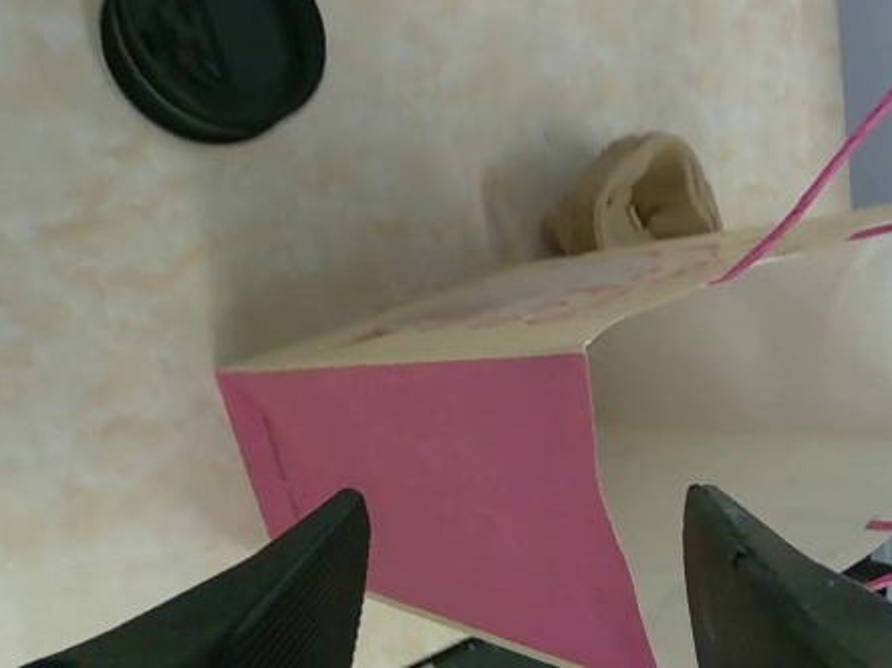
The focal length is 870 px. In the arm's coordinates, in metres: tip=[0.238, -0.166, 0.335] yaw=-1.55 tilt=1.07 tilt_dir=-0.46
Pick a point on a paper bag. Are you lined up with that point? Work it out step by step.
Paper bag: at (526, 409)
Where the gripper would land if lowered straight down: (72, 445)
Gap right in the image ≈ 0.063 m
Gap up in the image ≈ 0.017 m
Image right, in the arm's axes = (cos(yaw), sin(yaw)) = (cos(-1.55), sin(-1.55)) = (0.021, -1.000)
Image up, in the arm's axes = (-sin(yaw), cos(yaw)) = (1.000, 0.021)
Move = gap right × image right + gap up × image up = 0.063 × (0.021, -1.000) + 0.017 × (1.000, 0.021) = (0.018, -0.063) m
Target = tip + move = (0.238, -0.166) + (0.018, -0.063) = (0.256, -0.229) m
Distance to move = √(0.018² + (-0.063)²) = 0.066 m
Lined up (within 0.02 m)? 0.066 ≥ 0.02, so no
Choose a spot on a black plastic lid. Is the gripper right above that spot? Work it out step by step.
Black plastic lid: at (212, 17)
Where the gripper would land if lowered straight down: (72, 445)
Gap right in the image ≈ 0.042 m
Gap up in the image ≈ 0.191 m
Image right, in the arm's axes = (cos(yaw), sin(yaw)) = (cos(-1.55), sin(-1.55)) = (0.021, -1.000)
Image up, in the arm's axes = (-sin(yaw), cos(yaw)) = (1.000, 0.021)
Move = gap right × image right + gap up × image up = 0.042 × (0.021, -1.000) + 0.191 × (1.000, 0.021) = (0.192, -0.038) m
Target = tip + move = (0.238, -0.166) + (0.192, -0.038) = (0.430, -0.204) m
Distance to move = √(0.192² + (-0.038)²) = 0.196 m
Lined up (within 0.02 m)? 0.196 ≥ 0.02, so no
